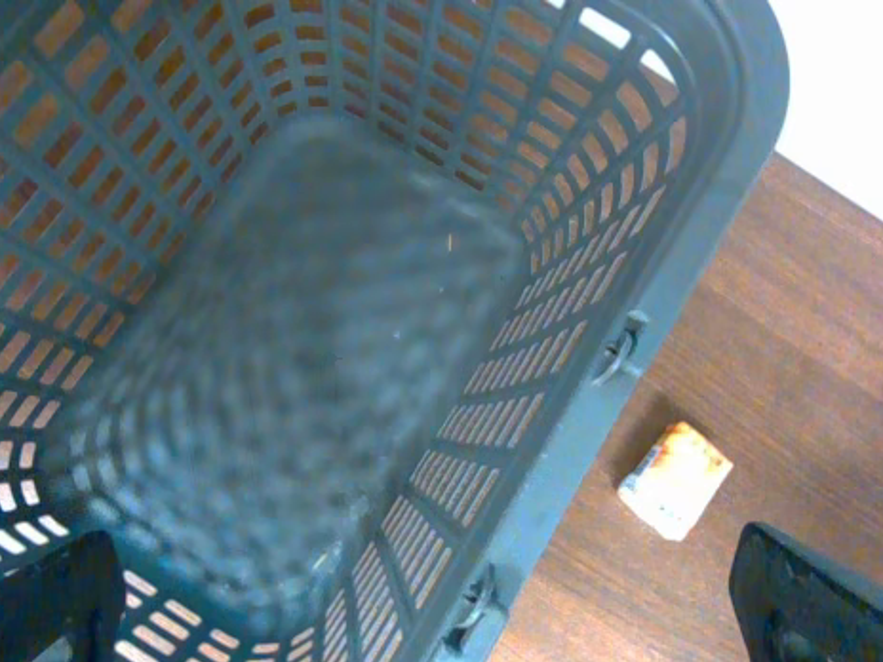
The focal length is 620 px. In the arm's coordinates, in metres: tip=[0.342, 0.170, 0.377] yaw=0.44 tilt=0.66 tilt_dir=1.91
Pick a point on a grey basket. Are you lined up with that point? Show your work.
Grey basket: at (305, 398)
Spot straight below the gripper: (389, 489)
Gap right in the image: about -0.064 m
Gap up in the image: about 0.066 m
Image right, in the arm's axes = (cos(yaw), sin(yaw)) = (cos(0.44), sin(0.44)) = (0.905, 0.426)
Image up, in the arm's axes = (-sin(yaw), cos(yaw)) = (-0.426, 0.905)
Move = gap right * image right + gap up * image up = -0.064 * (0.905, 0.426) + 0.066 * (-0.426, 0.905) = (-0.086, 0.032) m
Target = tip + move = (0.342, 0.170) + (-0.086, 0.032) = (0.256, 0.202) m
Length of the move = sqrt((-0.086)^2 + 0.032^2) = 0.092 m
Lined up (within 0.02 m)? 0.092 >= 0.02, so no
